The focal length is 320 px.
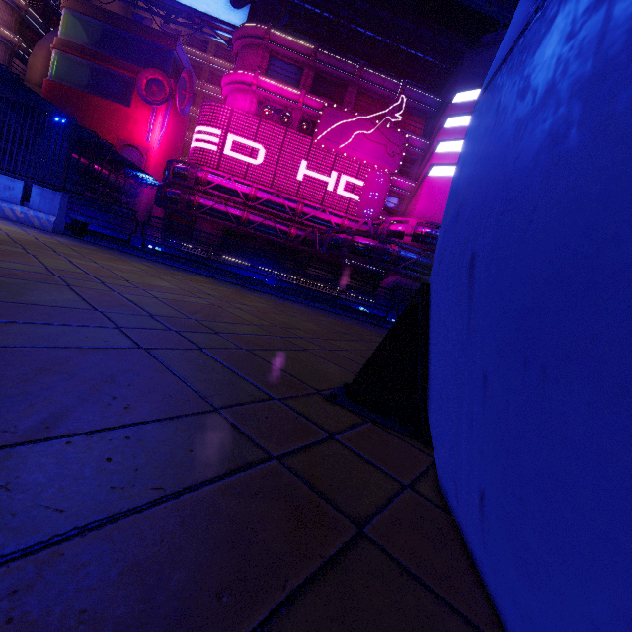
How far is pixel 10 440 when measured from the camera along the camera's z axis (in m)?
1.02

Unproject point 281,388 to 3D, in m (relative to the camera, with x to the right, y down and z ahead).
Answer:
(-0.23, 0.50, 2.17)

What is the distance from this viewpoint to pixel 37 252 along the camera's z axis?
4.52 metres

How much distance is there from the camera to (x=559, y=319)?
625 millimetres

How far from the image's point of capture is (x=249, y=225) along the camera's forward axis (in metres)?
32.8

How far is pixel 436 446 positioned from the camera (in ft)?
4.61

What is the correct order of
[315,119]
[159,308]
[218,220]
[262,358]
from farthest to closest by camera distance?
[315,119]
[218,220]
[159,308]
[262,358]

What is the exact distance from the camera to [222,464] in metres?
1.21

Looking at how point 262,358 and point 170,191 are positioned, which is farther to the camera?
point 170,191

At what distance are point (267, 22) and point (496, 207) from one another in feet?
145

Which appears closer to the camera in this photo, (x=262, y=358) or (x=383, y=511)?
(x=383, y=511)

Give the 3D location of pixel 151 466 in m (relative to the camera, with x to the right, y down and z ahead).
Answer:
(-0.57, 0.52, 1.09)

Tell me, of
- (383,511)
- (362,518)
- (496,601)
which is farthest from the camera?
(383,511)

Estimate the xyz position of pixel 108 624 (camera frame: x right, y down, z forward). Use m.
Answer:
(-0.42, 0.62, 0.63)

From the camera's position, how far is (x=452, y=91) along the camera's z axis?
32812 millimetres

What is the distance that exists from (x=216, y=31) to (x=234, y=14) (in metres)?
3.30

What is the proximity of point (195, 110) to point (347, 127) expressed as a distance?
131ft

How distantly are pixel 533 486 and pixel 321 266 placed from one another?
37.4m

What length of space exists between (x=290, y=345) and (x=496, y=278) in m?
2.84

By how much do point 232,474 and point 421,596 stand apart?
704 mm

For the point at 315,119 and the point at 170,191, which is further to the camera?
the point at 315,119

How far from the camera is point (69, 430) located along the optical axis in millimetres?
1150

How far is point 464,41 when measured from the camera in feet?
128
